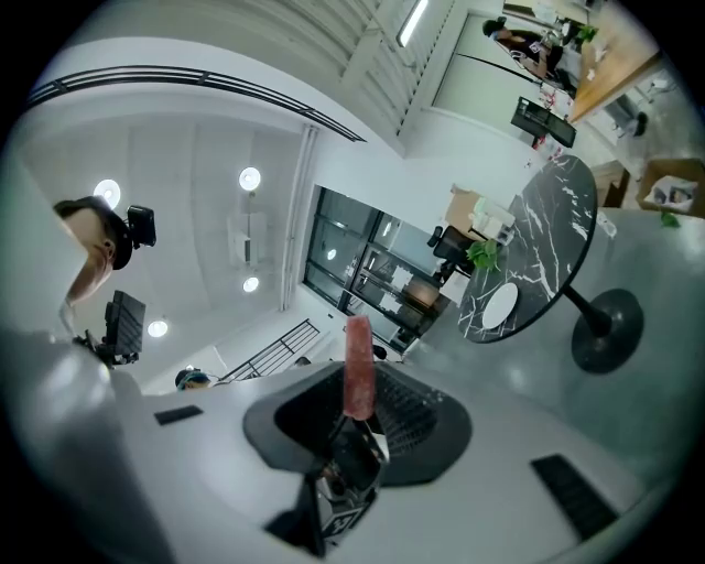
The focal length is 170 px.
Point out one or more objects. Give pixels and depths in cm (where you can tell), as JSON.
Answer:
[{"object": "plate", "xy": [498, 307], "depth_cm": 40.9}, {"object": "meat", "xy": [358, 369]}]

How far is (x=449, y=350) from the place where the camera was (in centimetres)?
231.4

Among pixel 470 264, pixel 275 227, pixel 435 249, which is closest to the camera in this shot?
pixel 470 264

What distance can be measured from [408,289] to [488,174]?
3.061 metres

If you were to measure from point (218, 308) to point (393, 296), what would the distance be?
5891 millimetres

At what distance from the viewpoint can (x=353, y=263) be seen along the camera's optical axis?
468.0cm

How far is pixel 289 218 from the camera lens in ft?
14.316

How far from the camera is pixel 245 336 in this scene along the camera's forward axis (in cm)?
502.1

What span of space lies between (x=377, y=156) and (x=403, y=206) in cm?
124.3

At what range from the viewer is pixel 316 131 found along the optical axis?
3.298 m

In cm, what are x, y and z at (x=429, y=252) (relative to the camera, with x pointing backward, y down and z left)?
(-361.4, -65.4, -163.7)

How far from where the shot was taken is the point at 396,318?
4.677 metres

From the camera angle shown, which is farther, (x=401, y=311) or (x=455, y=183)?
(x=401, y=311)

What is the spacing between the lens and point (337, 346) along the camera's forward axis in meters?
5.897

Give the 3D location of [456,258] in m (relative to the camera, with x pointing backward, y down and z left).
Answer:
(-2.258, -0.343, -1.473)

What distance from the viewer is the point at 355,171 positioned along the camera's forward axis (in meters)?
3.446

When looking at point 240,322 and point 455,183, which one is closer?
point 455,183

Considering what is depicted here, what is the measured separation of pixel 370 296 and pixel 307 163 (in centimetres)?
410.3
